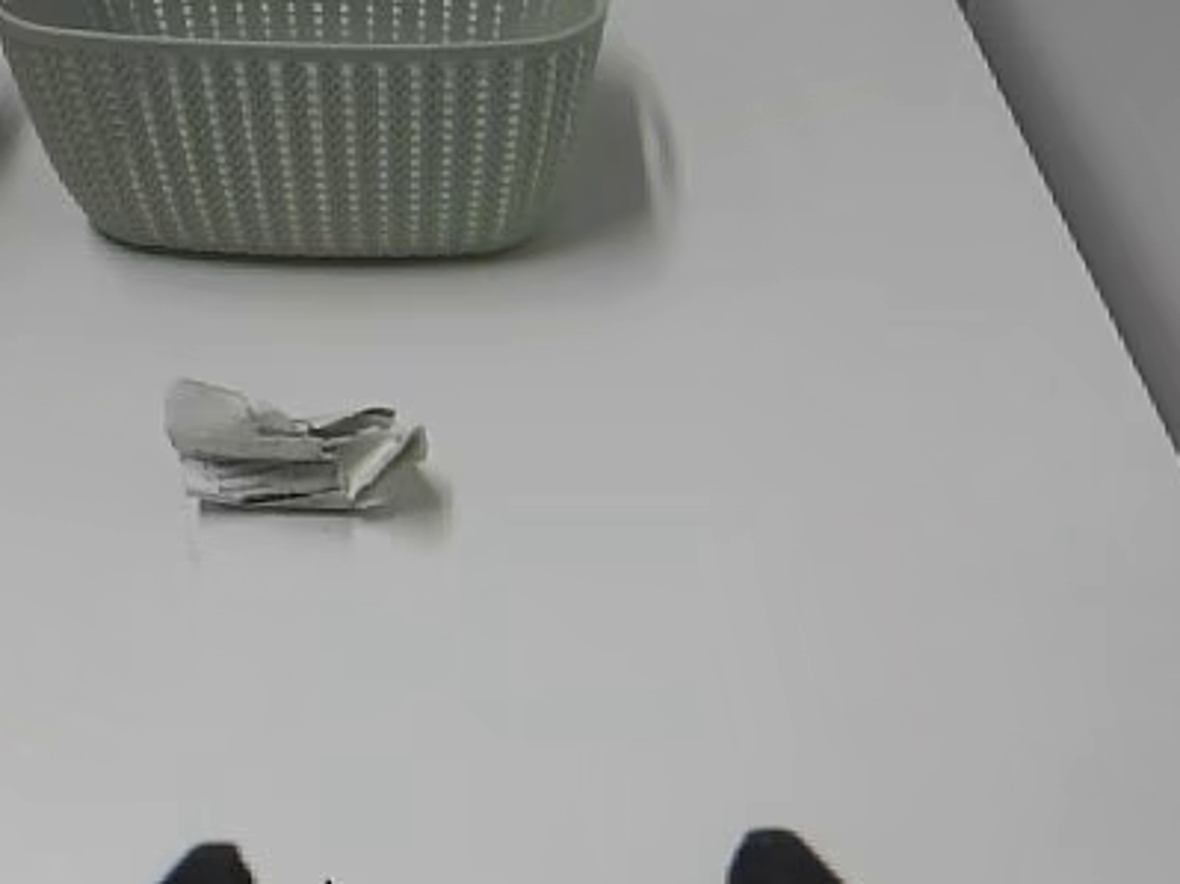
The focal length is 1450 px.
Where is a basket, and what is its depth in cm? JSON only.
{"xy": [288, 128], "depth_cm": 46.3}
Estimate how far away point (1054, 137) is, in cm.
58.6
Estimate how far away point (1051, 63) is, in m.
0.589
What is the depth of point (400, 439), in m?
0.438
